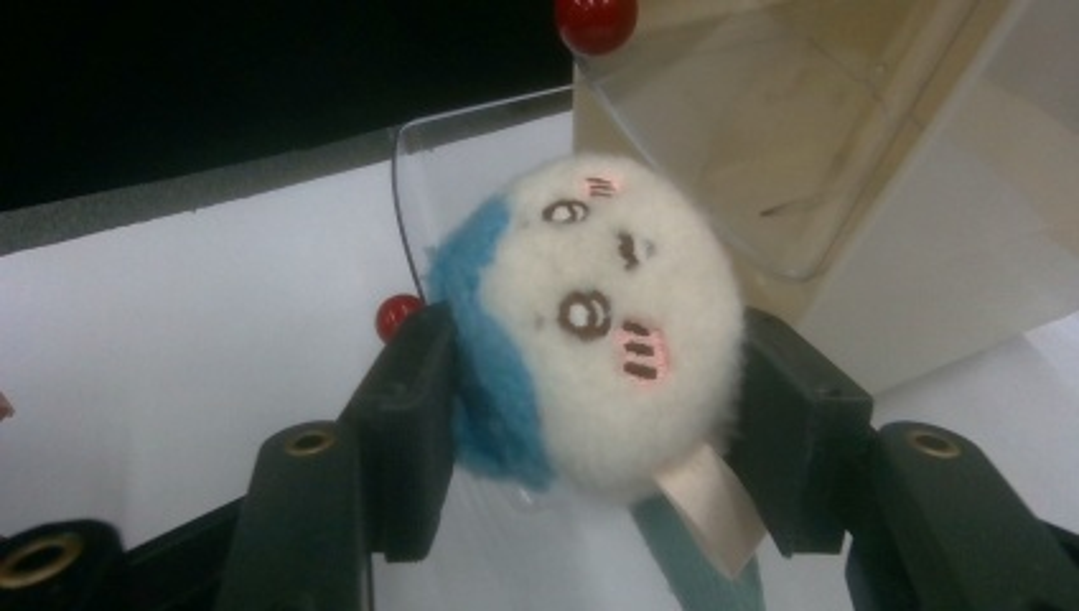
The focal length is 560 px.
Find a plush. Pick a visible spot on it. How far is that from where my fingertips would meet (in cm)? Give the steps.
Where the fingertips would meet: at (582, 337), depth: about 11.2 cm
Plush: at (599, 355), depth: about 7.2 cm
Forward = object depth - fingertip depth = 7.2 - 11.2 = -4.0 cm
Right of the fingertips: about -0.1 cm
Down from the fingertips: about 0.0 cm
Straight-line distance = sqrt(forward^2 + right^2 + down^2) = sqrt((-4.0)^2 + (-0.1)^2 + 0.0^2) = 4.0 cm
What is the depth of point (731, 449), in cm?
8.1
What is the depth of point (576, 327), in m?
0.073
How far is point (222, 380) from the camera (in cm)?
22.7
